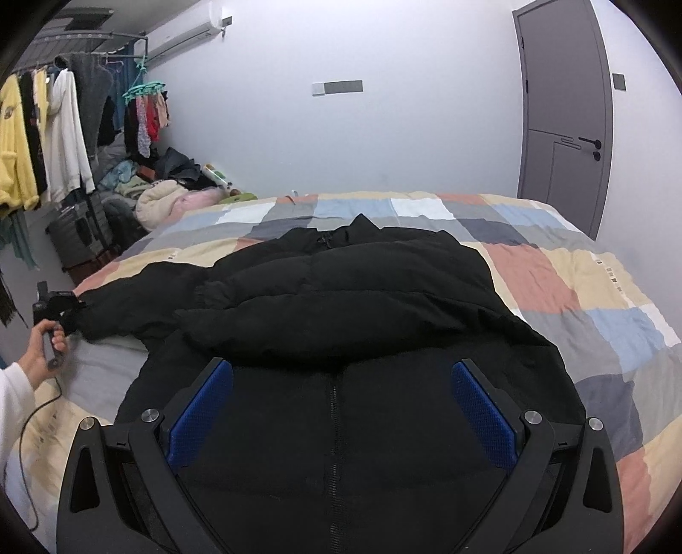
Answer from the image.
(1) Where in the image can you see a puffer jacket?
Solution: column 354, row 307
